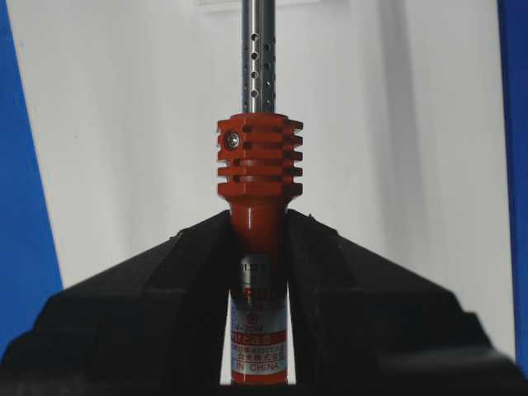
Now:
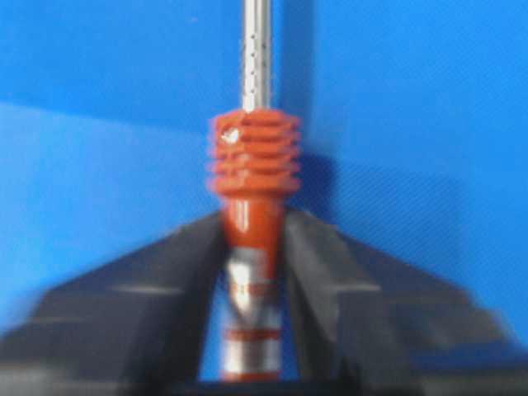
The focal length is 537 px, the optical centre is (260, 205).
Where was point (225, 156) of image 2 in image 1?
moved
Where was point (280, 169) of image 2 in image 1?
moved
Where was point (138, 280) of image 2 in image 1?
on the gripper
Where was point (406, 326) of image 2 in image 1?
on the gripper
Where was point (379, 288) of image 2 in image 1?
on the gripper
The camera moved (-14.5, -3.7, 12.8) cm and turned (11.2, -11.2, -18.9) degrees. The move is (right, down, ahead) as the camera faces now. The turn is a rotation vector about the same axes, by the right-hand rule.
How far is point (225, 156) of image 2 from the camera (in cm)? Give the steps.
Same point in image 1: it moved, so can't triangulate
Depth by eye ≈ 14.7 cm
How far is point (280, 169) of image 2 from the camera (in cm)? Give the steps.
Same point in image 1: it moved, so can't triangulate
Depth by eye ≈ 14.4 cm
